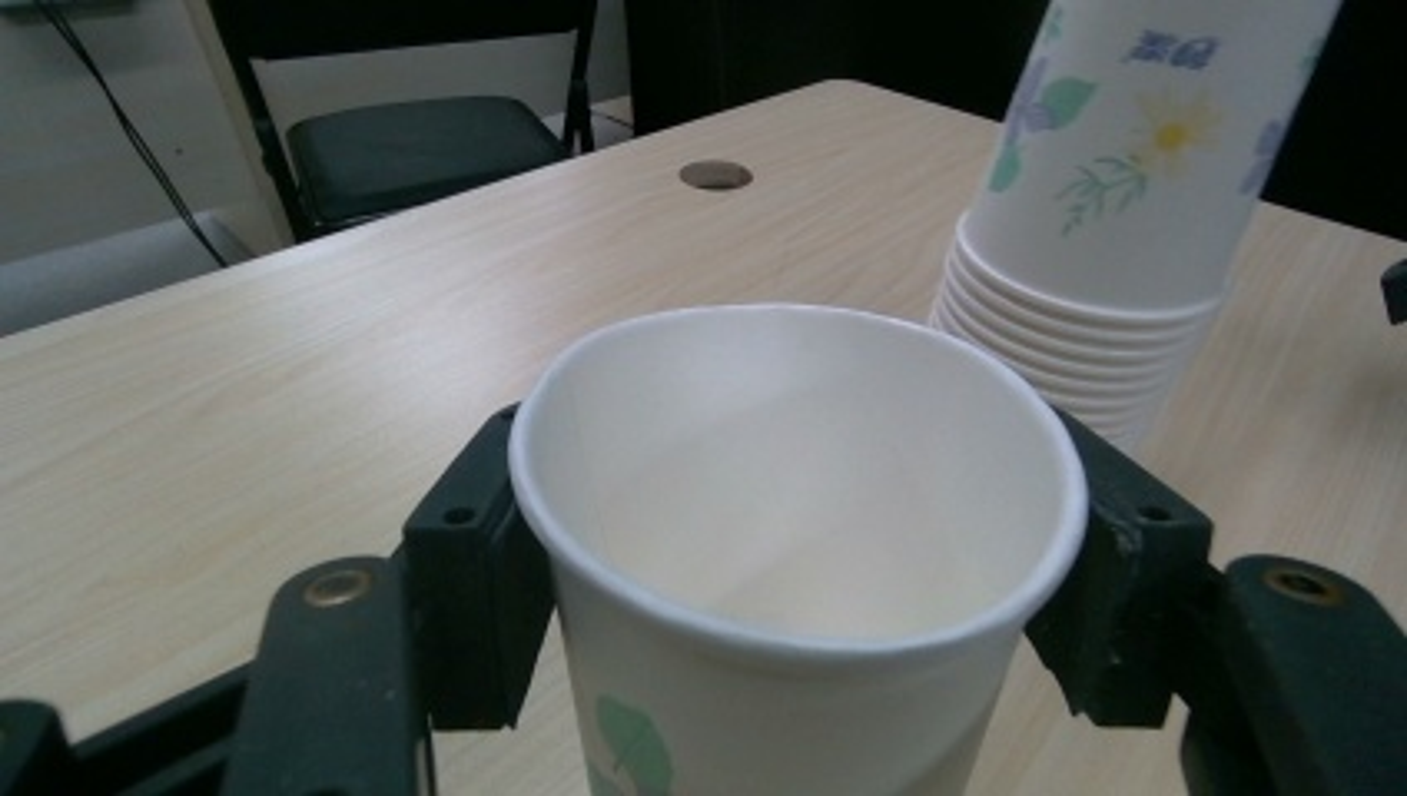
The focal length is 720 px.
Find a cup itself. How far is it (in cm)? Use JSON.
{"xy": [798, 475], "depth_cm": 11.5}
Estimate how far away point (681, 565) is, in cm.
11.9
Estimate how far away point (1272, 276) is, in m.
0.398
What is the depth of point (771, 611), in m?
0.128
